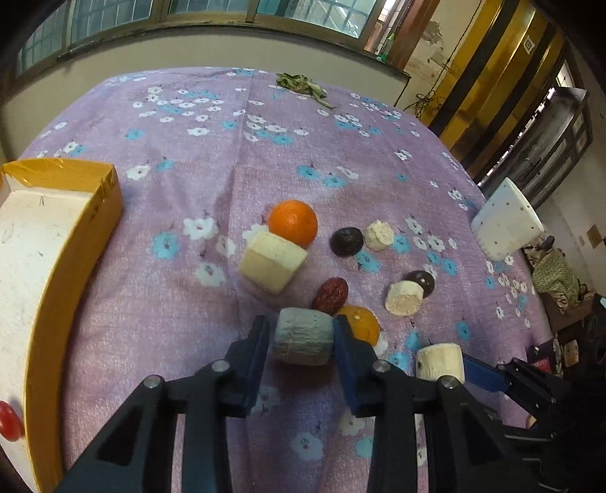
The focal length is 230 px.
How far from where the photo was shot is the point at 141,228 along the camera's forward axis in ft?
0.470

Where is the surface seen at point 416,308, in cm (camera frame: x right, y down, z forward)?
(8.9, 3.6, 15.8)

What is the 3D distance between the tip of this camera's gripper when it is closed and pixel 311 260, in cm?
5.3

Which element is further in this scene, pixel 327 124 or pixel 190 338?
pixel 327 124

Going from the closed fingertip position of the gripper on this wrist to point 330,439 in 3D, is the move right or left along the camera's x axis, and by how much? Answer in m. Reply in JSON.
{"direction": "right", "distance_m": 0.019}

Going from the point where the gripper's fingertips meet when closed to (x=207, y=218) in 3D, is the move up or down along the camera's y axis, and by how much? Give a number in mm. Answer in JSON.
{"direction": "up", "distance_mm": 65}

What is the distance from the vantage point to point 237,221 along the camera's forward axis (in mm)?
169

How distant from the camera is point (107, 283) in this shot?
116mm

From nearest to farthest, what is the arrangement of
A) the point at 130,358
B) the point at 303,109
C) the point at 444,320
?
the point at 130,358
the point at 444,320
the point at 303,109

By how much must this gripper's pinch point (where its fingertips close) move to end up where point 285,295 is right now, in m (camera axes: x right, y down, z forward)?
(-0.008, -0.013, 0.020)

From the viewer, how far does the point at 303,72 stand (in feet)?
2.859

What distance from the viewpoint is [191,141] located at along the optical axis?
0.687 feet

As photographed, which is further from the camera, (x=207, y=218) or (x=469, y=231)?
(x=469, y=231)

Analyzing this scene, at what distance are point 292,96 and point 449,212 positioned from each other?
0.335 m

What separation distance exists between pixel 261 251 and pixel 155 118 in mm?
268

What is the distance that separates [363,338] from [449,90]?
155.0cm

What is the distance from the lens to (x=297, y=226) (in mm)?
150

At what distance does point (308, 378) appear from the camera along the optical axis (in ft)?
0.410

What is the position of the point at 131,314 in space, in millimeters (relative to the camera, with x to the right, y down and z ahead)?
(-103, 32, 113)

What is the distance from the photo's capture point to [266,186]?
0.197 m

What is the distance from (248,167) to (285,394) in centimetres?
19.1

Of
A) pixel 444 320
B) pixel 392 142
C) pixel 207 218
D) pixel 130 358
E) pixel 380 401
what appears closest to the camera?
pixel 380 401

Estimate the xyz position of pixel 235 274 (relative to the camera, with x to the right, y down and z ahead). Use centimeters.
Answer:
(-4.1, 0.8, 14.6)

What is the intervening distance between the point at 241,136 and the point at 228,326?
0.681 ft

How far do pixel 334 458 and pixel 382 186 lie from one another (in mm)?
266

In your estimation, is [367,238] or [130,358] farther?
[367,238]

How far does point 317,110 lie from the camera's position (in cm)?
33.6
